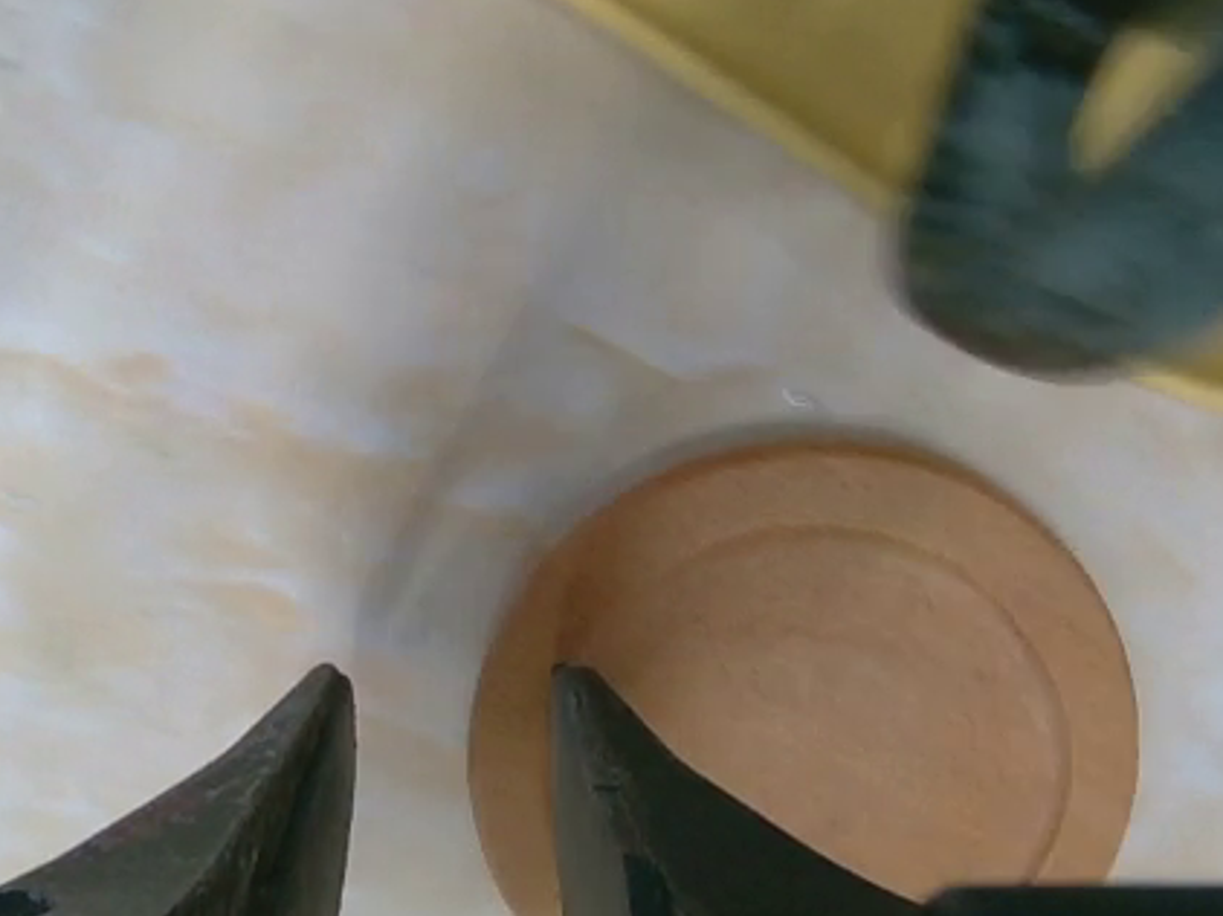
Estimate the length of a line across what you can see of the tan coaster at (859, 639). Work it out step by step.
Actual size ≈ 8.8 cm
Opposite edges: (471, 734), (1118, 632)
Apparent size = √((1118 − 471)² + (734 − 632)²) = 655 px
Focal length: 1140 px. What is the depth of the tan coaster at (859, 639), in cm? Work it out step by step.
Distance = focal length × actual size / apparent size = 1140 × 8.8 / 655 = 15.3 cm
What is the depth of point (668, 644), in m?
0.152
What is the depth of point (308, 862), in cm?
10.4
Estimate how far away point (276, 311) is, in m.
0.148
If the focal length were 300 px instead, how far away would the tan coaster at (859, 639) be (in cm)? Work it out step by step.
Distance = focal length × actual size / apparent size = 300 × 8.8 / 655 = 4.0 cm
